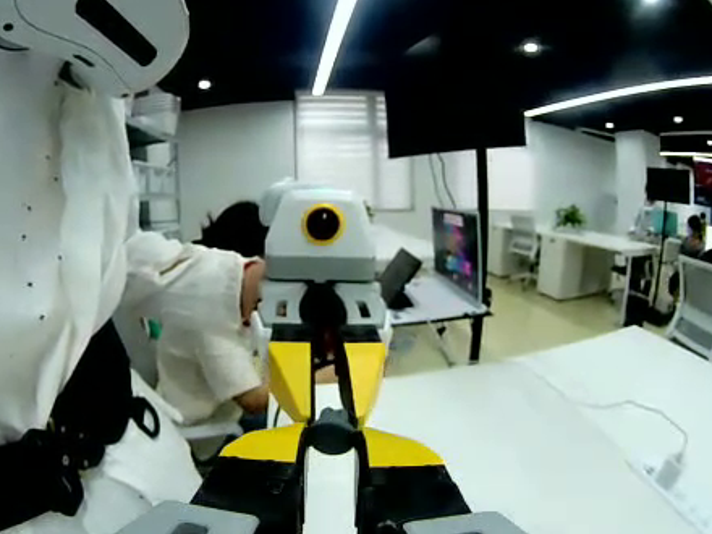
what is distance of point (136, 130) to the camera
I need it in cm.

approx. 194.1 cm

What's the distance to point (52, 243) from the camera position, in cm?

approx. 13.1 cm

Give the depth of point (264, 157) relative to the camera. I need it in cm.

approx. 422.6 cm

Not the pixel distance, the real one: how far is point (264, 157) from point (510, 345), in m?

approx. 3.618 m

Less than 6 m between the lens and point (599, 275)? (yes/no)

yes

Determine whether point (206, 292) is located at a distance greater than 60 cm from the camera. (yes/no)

no

